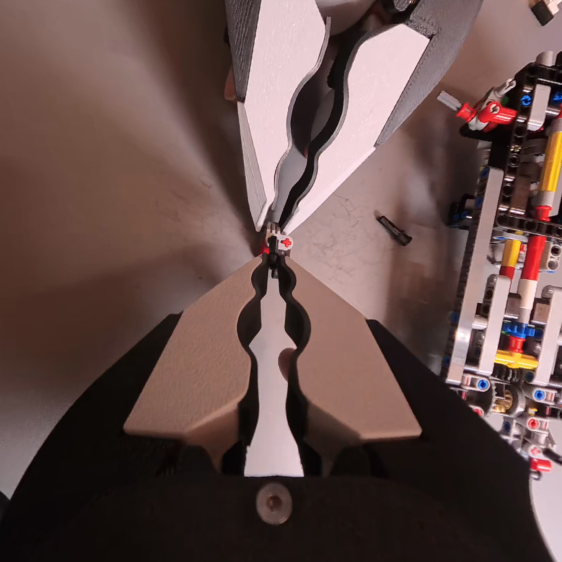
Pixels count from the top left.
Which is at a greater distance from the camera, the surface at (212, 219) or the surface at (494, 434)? the surface at (212, 219)
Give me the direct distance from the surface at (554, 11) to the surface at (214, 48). 25.8 cm
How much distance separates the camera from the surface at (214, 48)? 17.6 cm
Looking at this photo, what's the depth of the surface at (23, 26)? 15.2 cm
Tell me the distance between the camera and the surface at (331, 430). 6.7 cm
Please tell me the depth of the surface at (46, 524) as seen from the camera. 4.9 cm
